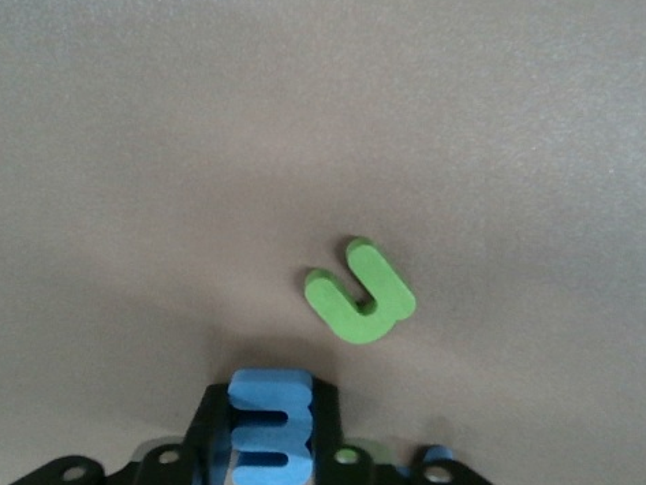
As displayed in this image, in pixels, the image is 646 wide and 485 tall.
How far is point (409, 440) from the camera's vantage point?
0.161 meters

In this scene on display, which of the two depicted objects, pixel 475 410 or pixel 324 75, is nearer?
pixel 324 75

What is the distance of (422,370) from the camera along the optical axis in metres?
0.154

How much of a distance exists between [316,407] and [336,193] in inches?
2.37

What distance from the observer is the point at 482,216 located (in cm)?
14.2

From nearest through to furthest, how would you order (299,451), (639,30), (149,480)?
(149,480) → (639,30) → (299,451)

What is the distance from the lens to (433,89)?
0.437 feet

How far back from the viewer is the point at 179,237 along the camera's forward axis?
0.472 ft

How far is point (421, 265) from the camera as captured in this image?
146mm

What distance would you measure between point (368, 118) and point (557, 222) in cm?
5.8

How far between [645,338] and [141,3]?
0.162m

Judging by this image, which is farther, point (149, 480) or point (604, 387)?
point (604, 387)

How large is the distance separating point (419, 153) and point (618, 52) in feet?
0.174

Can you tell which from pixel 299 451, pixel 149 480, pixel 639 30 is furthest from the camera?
pixel 299 451

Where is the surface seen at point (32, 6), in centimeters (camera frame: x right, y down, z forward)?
(-7.3, -5.9, 12.8)

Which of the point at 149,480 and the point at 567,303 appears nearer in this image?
the point at 149,480

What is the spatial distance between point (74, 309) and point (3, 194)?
0.037m

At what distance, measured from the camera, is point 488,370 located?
15.4 centimetres

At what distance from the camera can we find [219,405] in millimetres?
147

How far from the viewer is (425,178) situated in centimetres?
13.9

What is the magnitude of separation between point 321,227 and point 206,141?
3.8 cm

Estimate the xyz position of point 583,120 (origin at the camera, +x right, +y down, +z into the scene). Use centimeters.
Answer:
(6.6, -3.1, 13.5)

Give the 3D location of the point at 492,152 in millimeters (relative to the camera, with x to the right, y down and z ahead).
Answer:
(43, -23, 137)
